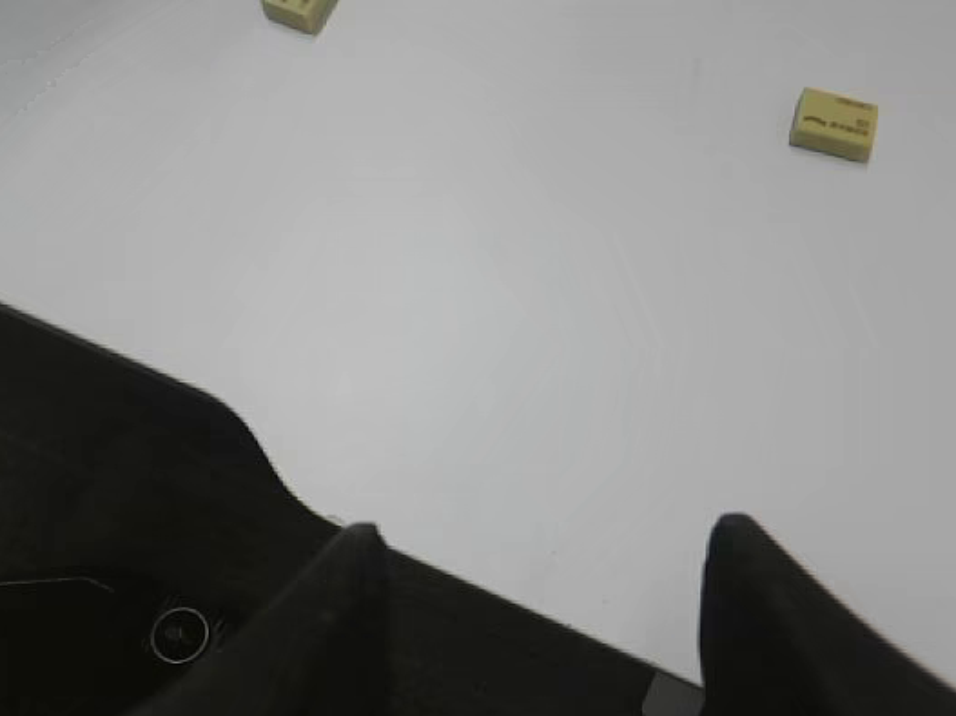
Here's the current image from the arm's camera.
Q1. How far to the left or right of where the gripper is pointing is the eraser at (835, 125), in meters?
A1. right 0.119

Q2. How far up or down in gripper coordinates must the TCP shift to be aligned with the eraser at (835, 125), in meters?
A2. up 0.025

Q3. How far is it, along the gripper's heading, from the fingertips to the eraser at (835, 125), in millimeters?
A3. 271

